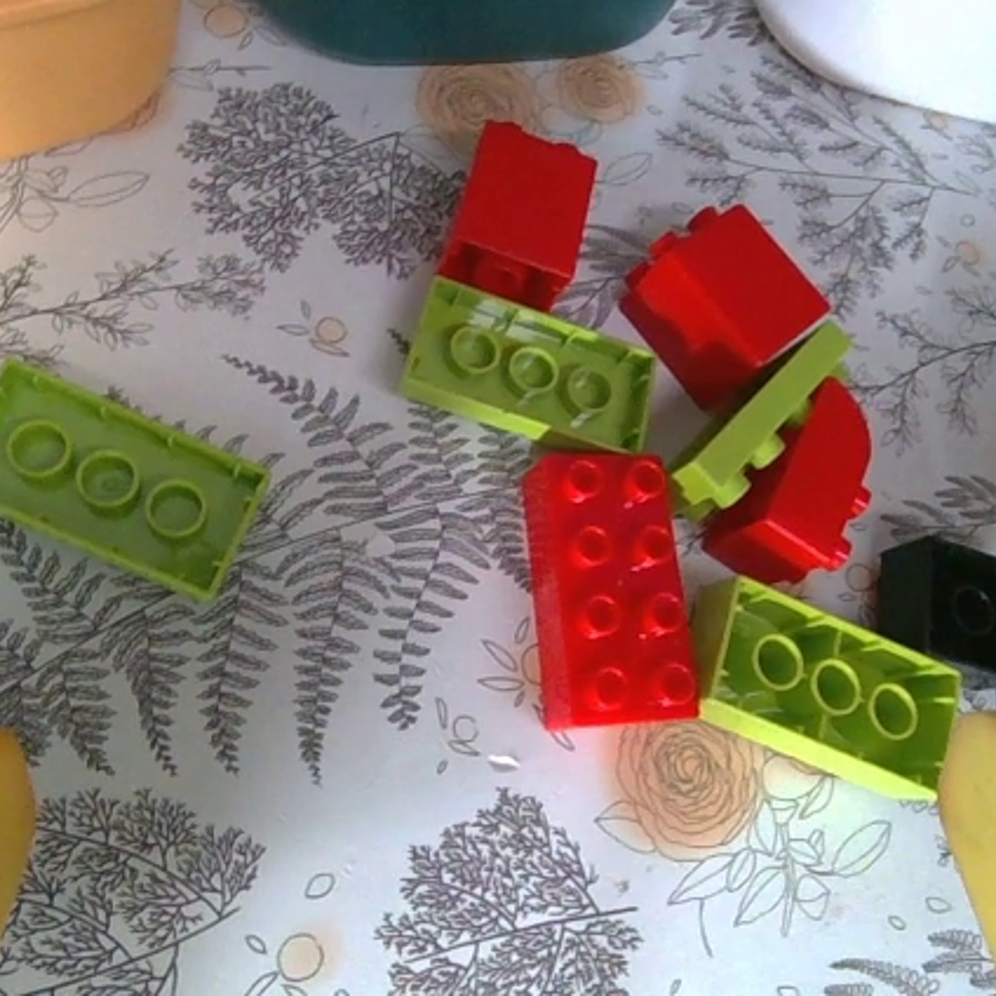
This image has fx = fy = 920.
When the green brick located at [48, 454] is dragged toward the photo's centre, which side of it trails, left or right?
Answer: left
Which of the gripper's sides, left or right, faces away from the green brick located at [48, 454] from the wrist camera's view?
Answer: right
